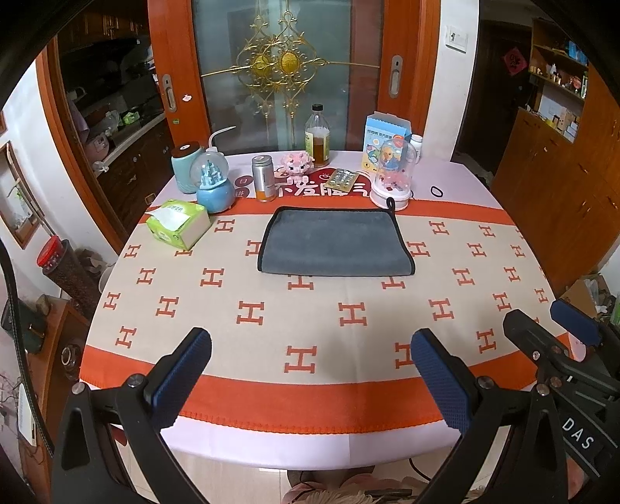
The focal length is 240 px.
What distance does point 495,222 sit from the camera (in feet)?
1.815

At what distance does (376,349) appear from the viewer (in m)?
0.351

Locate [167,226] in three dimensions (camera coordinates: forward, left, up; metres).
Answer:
(0.450, 0.306, 0.079)

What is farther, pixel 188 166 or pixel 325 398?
pixel 188 166

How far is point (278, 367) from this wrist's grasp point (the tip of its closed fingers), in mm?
245

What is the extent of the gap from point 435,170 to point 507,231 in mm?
341

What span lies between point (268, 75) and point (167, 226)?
585 millimetres

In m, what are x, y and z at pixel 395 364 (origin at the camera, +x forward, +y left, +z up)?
(0.334, -0.135, -0.160)

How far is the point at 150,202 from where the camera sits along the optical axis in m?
1.461

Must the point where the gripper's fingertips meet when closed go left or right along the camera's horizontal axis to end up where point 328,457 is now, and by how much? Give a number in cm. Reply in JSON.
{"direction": "right", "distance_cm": 2.7}

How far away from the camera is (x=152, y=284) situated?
430 millimetres

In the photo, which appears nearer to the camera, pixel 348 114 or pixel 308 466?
pixel 308 466

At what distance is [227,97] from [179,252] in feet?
1.895

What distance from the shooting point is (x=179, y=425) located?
263 mm

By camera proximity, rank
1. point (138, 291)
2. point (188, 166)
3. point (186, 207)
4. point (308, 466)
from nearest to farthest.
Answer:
point (308, 466) < point (138, 291) < point (186, 207) < point (188, 166)

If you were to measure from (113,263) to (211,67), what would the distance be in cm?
136.4

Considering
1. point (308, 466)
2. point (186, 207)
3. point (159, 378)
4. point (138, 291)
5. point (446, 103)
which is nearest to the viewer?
point (159, 378)

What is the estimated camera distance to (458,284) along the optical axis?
42.5cm

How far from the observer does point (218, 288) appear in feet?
1.402

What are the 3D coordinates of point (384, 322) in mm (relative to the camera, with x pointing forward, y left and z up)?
(381, -127, -101)

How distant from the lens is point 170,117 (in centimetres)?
67.4

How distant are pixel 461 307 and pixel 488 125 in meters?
3.087

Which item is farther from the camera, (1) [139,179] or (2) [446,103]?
(1) [139,179]

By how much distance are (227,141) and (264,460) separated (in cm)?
95.5

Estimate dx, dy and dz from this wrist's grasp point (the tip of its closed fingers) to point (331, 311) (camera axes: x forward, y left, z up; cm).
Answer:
(26.7, -3.8, -4.7)

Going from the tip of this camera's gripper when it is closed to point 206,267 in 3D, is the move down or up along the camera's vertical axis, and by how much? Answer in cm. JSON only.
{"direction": "up", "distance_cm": 2.5}

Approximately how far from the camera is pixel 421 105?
0.634m
